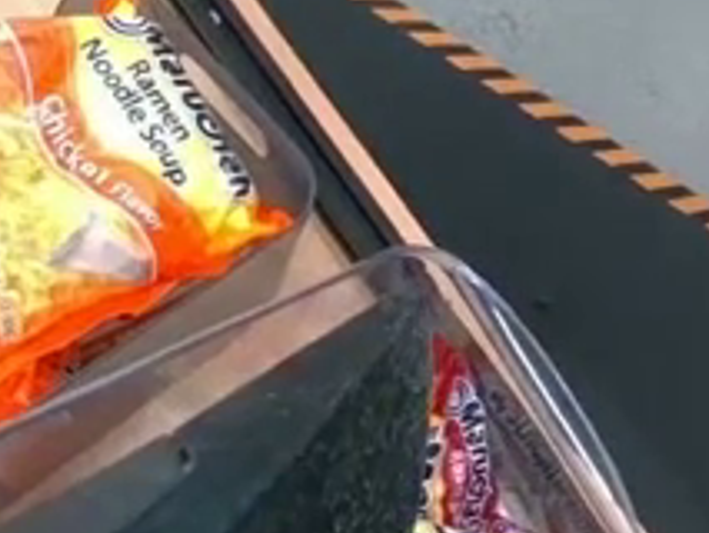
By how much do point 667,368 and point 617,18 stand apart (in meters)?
0.585

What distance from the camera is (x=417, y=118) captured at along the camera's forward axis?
1.507 meters

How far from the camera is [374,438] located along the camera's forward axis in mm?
89

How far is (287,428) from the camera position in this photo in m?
0.080

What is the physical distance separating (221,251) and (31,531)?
0.361m

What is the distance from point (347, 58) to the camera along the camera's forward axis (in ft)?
5.041

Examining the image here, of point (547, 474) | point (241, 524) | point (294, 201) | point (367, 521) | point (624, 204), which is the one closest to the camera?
point (241, 524)

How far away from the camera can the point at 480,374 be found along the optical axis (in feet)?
1.320

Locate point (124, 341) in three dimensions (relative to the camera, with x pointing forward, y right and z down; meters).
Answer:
(0.421, -0.079, 0.026)

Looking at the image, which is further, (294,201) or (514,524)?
(294,201)

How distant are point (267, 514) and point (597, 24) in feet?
5.429

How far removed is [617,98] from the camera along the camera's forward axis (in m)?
1.579

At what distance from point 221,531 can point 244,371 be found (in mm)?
411

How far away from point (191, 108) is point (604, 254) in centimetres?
108.2

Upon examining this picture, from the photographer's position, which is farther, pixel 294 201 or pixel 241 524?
pixel 294 201

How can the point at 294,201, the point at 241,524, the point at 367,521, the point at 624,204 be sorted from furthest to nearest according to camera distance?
the point at 624,204
the point at 294,201
the point at 367,521
the point at 241,524

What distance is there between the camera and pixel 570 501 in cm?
37.8

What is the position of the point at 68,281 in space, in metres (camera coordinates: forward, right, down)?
(0.402, -0.094, 0.004)

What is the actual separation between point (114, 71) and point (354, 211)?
0.122 meters

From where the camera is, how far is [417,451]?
0.338ft

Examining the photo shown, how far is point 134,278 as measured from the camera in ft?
1.352

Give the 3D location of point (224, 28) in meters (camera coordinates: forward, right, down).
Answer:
(0.536, -0.060, -0.115)
